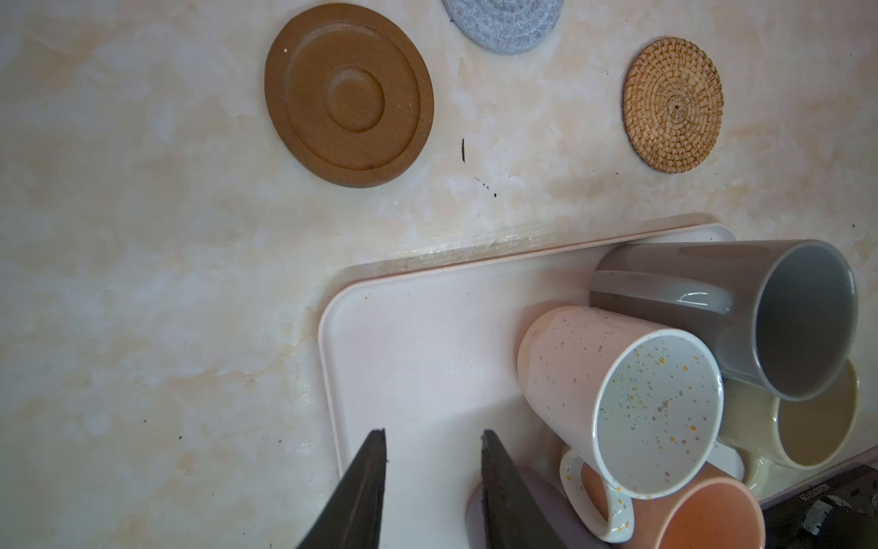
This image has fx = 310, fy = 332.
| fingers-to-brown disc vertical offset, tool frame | 0.093m up |
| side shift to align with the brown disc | 0.053m to the left |
